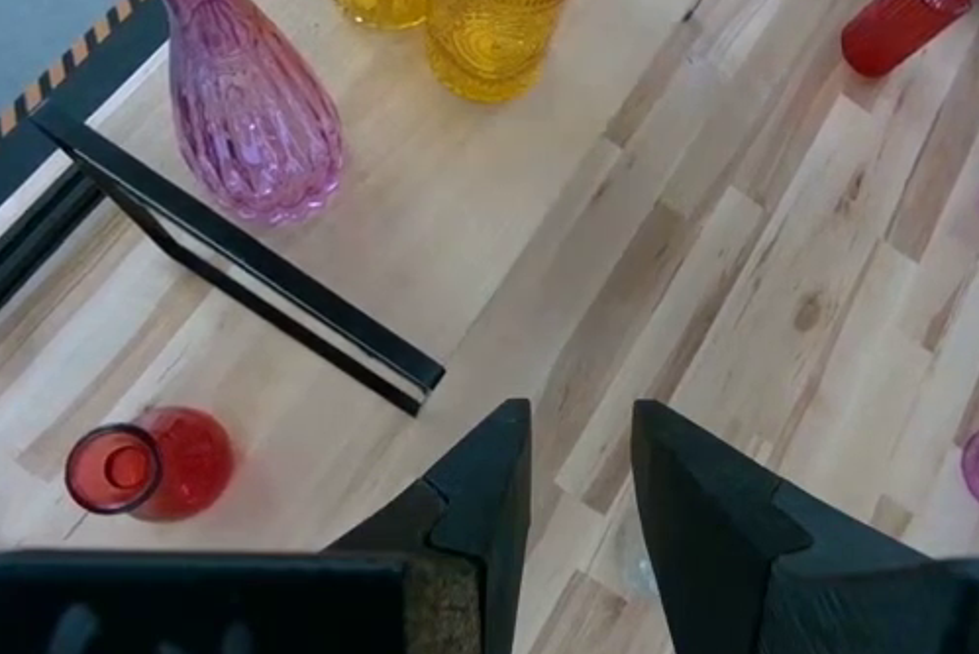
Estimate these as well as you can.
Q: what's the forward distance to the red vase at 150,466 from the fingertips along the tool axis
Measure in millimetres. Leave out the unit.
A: 172
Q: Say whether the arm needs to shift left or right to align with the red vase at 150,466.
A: left
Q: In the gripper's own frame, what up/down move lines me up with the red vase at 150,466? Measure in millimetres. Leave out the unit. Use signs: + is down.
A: 120
